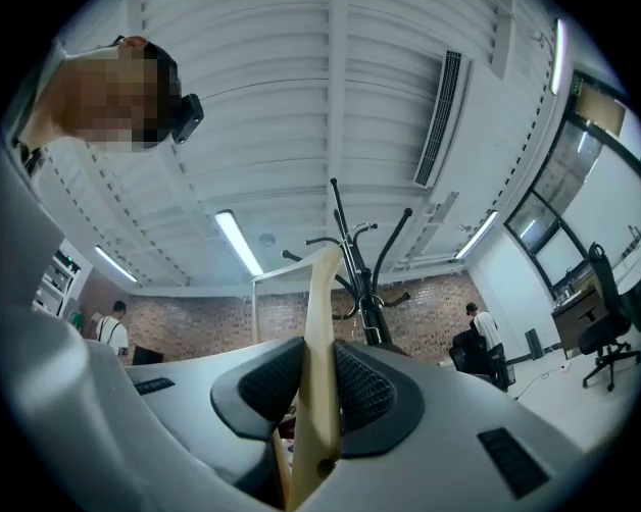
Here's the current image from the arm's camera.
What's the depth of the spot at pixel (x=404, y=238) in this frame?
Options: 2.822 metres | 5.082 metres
5.082 metres
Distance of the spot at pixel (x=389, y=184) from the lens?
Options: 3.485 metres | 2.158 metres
3.485 metres
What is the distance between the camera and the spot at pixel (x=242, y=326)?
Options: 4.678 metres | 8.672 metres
4.678 metres
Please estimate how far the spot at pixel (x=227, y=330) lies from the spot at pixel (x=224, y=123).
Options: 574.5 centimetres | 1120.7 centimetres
574.5 centimetres
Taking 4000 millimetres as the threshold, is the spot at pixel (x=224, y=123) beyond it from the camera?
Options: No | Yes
No
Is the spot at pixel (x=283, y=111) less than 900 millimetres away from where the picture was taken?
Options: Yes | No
No
